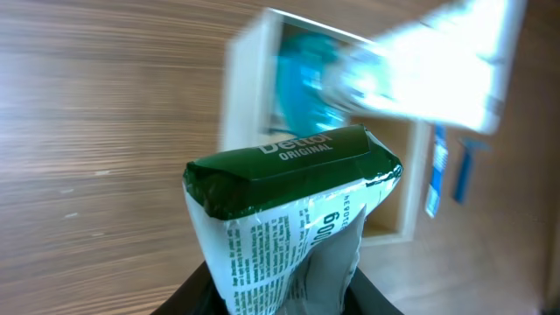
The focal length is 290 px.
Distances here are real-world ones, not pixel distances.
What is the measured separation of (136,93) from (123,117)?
2.6 centimetres

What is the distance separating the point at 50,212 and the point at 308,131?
9.16 inches

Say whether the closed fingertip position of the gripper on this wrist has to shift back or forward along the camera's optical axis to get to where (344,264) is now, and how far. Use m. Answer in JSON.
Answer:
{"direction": "back", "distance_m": 0.021}

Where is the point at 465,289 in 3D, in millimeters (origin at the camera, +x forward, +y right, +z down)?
(558, 367, 260)

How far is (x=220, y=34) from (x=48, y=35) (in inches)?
5.62

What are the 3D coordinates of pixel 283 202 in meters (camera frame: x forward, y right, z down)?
(0.063, 0.001, 0.010)

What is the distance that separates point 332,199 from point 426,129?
43.6 centimetres

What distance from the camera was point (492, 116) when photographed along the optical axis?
0.521m

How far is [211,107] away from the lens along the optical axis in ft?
0.962

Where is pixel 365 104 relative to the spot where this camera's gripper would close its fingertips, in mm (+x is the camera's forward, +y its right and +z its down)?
(73, 51, -66)

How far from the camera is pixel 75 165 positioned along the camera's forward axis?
247 millimetres

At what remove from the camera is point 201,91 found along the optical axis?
0.942ft

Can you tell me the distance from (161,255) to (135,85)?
0.169 meters

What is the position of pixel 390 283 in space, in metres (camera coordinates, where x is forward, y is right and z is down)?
(0.454, 0.177, 0.201)

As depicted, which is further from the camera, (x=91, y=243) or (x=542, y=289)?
(x=542, y=289)

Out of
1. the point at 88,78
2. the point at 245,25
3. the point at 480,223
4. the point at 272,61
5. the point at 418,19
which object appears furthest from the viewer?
the point at 480,223

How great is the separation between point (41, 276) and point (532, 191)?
86.5 cm

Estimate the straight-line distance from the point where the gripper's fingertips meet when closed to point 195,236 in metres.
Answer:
0.232

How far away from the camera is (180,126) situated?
28.2 cm

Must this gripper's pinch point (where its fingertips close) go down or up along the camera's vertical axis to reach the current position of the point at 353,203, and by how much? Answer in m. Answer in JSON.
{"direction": "up", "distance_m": 0.022}

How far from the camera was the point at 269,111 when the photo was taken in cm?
21.7

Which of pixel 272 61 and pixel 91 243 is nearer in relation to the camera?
pixel 272 61

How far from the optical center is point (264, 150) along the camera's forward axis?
0.242ft

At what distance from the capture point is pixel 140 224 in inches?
10.91

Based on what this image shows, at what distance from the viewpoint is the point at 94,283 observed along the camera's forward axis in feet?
0.870

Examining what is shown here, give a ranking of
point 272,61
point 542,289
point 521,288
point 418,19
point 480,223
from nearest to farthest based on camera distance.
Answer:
point 272,61 < point 418,19 < point 480,223 < point 521,288 < point 542,289

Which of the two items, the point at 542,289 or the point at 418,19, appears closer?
the point at 418,19
